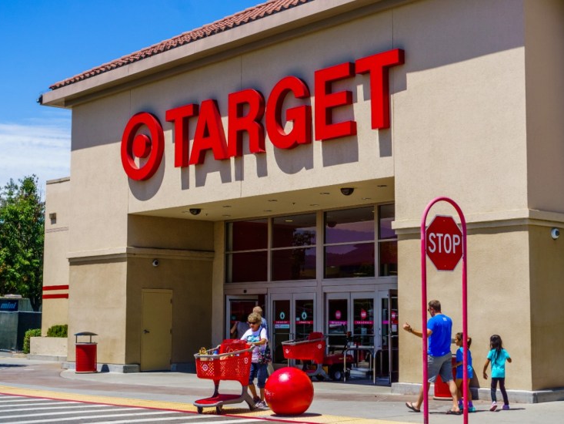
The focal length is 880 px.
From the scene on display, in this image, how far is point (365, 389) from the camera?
20.7m

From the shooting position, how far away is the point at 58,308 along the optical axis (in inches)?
1381

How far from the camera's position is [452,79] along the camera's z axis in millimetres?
18377

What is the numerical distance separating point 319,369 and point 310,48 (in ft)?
27.8

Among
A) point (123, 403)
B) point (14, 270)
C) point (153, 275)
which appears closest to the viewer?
point (123, 403)

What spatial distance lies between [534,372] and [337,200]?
8097 mm

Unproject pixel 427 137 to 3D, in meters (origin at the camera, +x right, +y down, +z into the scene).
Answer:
(3.08, -1.57, 18.70)

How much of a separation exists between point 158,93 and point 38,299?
44.1 m

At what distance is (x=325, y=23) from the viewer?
20833 millimetres

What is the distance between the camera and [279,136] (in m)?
21.4

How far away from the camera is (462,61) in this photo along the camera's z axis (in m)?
18.2

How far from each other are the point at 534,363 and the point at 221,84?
1120cm

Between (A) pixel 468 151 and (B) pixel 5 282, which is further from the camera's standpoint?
(B) pixel 5 282

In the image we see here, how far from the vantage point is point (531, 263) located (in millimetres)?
17055

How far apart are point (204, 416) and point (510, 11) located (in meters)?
9.83

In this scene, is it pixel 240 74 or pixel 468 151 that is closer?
pixel 468 151

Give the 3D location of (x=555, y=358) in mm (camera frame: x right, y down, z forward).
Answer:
(5395, 2895, 17448)

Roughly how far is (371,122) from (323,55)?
2.37 metres

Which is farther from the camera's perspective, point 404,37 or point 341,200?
point 341,200

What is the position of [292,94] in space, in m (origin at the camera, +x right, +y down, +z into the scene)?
(0.24, -2.86, 21.49)

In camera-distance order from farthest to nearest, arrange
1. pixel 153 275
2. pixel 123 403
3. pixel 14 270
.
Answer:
pixel 14 270 → pixel 153 275 → pixel 123 403

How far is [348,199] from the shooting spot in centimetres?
2323

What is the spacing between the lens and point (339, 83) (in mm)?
20429
